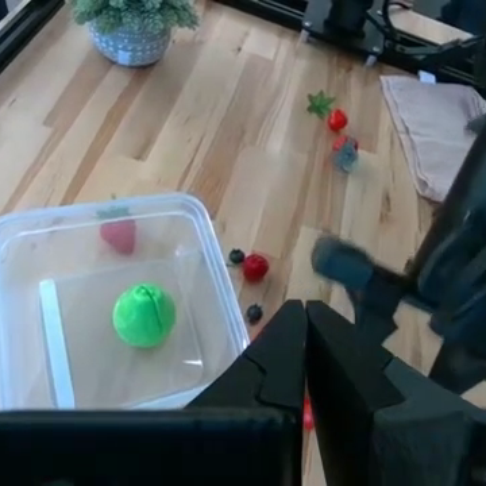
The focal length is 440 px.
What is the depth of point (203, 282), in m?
0.409
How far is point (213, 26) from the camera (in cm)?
62.6
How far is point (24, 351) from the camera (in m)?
0.343
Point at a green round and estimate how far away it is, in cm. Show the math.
Pixel: (145, 313)
Edges: (143, 284), (143, 347)
Apparent size = 347 − 284 = 63 px
True size ≈ 5.2 cm
Depth = focal length × true size ÷ apparent size = 440 × 5.2 ÷ 63 = 36.3 cm
